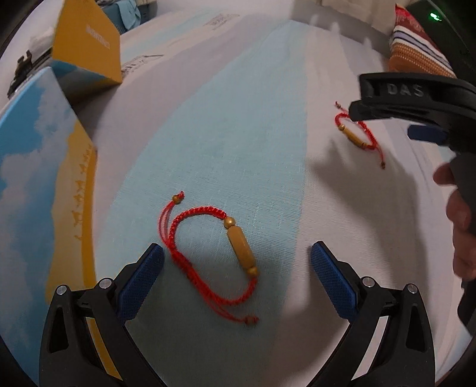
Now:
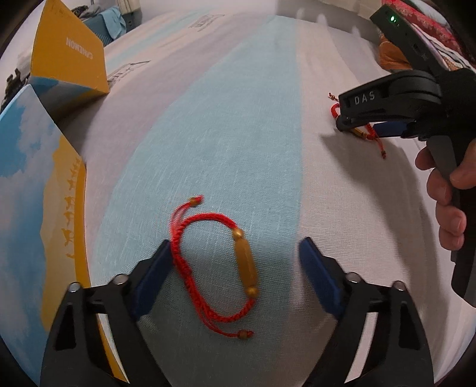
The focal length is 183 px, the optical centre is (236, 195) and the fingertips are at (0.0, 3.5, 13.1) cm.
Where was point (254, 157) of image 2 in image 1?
[261, 158]
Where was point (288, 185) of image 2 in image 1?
[291, 185]
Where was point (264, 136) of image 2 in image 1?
[270, 139]
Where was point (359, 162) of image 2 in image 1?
[358, 170]
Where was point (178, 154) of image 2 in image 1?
[189, 151]
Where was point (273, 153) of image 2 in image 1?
[278, 155]
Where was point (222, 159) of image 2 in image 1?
[231, 157]
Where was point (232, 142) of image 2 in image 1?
[240, 143]
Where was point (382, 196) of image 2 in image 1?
[377, 203]
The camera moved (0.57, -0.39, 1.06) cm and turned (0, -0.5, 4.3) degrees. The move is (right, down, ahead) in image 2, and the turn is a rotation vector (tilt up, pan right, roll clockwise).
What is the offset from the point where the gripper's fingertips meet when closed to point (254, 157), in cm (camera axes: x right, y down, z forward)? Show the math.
Same point in image 1: (261, 158)
Lens distortion: small
Without the rotation = (261, 158) rotated by (0, 0.5, -4.3) degrees = (260, 156)
Parallax in x = 260 - 254 = 6 px, too small to triangulate
Depth ≈ 14.8 cm
Right of the camera = (x - centre x) × depth / focal length = (254 - 236) × 14.8 / 183 = 1.5 cm
Down from the camera = (y - centre y) × depth / focal length = (157 - 195) × 14.8 / 183 = -3.1 cm
From the fingertips = (right, down, depth) - fingertips = (1.5, -3.1, 14.8) - (0.0, 3.5, 13.1) = (1.5, -6.6, 1.7) cm
If I closed now, would that point be between the fingertips? no
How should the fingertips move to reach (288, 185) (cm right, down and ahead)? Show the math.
Same point in image 1: (291, 185)
Lens distortion: small
Without the rotation = (291, 185) rotated by (0, 0.5, -4.3) degrees = (292, 181)
Parallax in x = 292 - 288 = 4 px, too small to triangulate
Depth ≈ 13.6 cm
Right of the camera = (x - centre x) × depth / focal length = (288 - 236) × 13.6 / 183 = 3.9 cm
Down from the camera = (y - centre y) × depth / focal length = (185 - 195) × 13.6 / 183 = -0.7 cm
From the fingertips = (right, down, depth) - fingertips = (3.9, -0.7, 13.6) - (0.0, 3.5, 13.1) = (3.9, -4.2, 0.5) cm
If I closed now, would that point be between the fingertips? no
